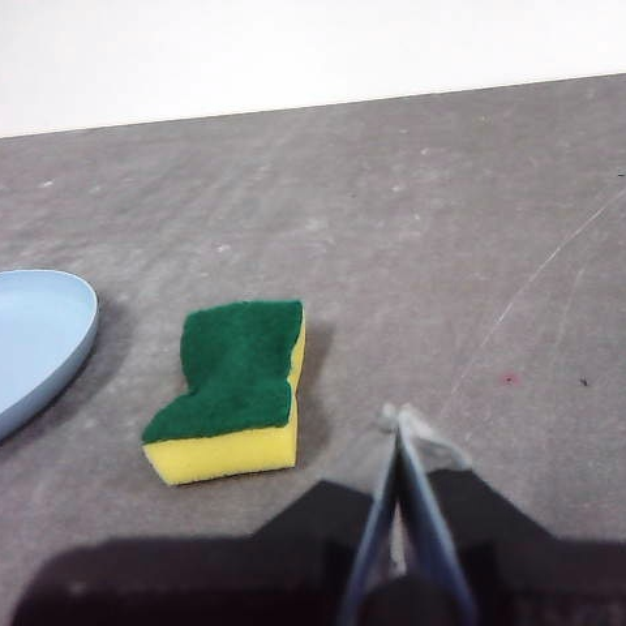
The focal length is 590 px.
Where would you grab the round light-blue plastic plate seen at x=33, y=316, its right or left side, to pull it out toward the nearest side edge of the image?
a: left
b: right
a

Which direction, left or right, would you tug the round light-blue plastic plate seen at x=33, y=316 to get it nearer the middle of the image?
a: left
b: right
b

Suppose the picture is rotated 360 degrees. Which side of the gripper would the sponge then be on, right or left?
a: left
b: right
a

